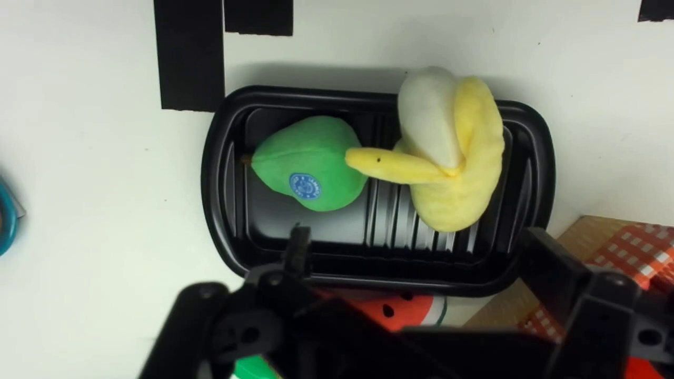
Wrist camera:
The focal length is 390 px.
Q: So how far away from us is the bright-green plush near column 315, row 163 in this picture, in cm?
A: 24.6
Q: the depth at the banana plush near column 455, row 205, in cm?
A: 24.1
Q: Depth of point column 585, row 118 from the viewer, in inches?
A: 11.4
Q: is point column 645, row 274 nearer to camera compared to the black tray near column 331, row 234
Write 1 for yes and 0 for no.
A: 1
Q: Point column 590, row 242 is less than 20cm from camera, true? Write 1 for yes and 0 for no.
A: 0
